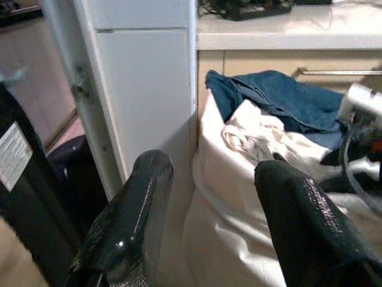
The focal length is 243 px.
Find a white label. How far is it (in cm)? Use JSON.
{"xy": [13, 155], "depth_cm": 25.0}
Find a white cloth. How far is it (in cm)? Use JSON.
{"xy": [257, 135], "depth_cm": 36.0}
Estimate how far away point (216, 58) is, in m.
0.551
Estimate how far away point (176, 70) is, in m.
0.344
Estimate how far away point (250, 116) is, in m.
0.382
